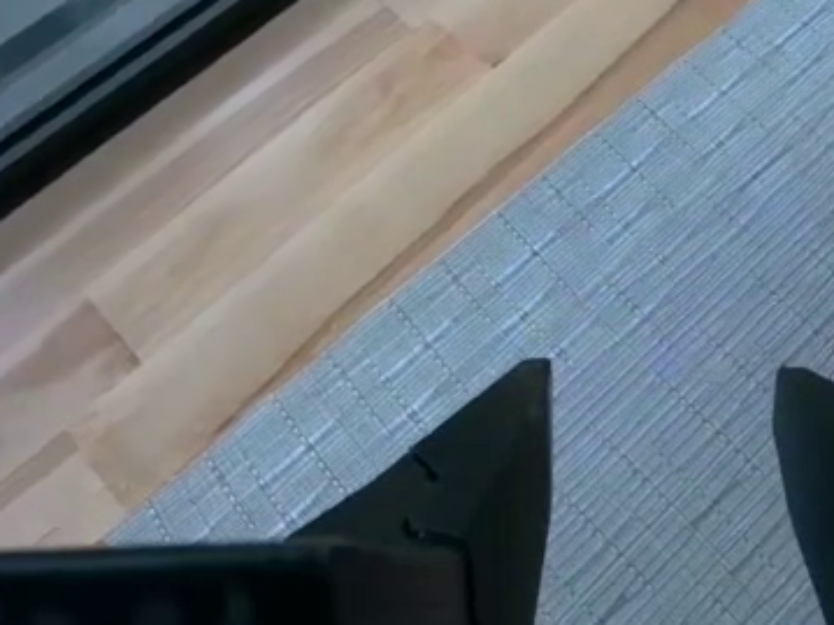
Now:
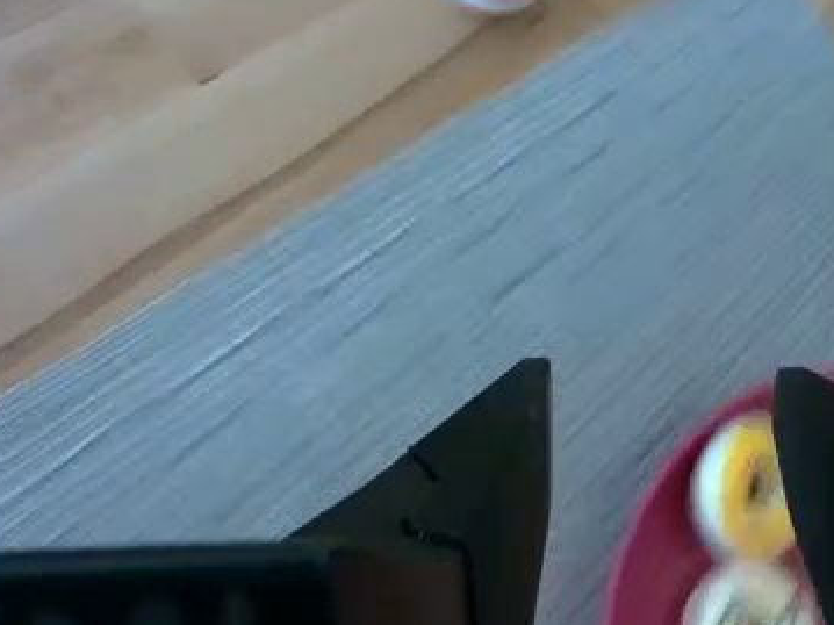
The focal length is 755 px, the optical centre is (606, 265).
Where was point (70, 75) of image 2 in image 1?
[408, 79]
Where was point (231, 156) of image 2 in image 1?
[519, 114]
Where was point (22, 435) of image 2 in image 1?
[407, 322]
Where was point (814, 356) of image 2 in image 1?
out of view
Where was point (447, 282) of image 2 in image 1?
[697, 183]
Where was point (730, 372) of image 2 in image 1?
out of view
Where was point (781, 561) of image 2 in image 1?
out of view
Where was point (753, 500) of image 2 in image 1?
out of view
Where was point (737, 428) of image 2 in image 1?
out of view
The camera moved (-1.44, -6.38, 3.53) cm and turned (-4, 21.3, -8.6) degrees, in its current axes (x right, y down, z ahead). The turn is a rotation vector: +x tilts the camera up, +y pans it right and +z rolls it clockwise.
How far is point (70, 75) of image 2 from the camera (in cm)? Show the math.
Match in image 1: (408, 79)
Lens distortion: small
Without the rotation = (408, 79) rotated by (4, -21.3, 8.6) degrees = (94, -77)
Shift in y = -77 - 75 = -152 px
Pixels from centre = -77 - 265 = -342 px
Depth = (focal length · move down - pixels from centre · move ahead) / shift = (755 · (-6.38) - (-342) · 3.53) / (-152) = (-4816.9 - (-1207.26)) / (-152) = -3609.64 / (-152) = 23.7 cm
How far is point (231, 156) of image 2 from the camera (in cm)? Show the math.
Match in image 1: (519, 114)
Lens distortion: small
Without the rotation = (519, 114) rotated by (4, -21.3, 8.6) degrees = (236, 0)
Shift in y = 0 - 156 = -156 px
Pixels from centre = 0 - 265 = -265 px
Depth = (focal length · move down - pixels from centre · move ahead) / shift = (755 · (-6.38) - (-265) · 3.53) / (-156) = (-4816.9 - (-935.45)) / (-156) = -3881.45 / (-156) = 24.9 cm
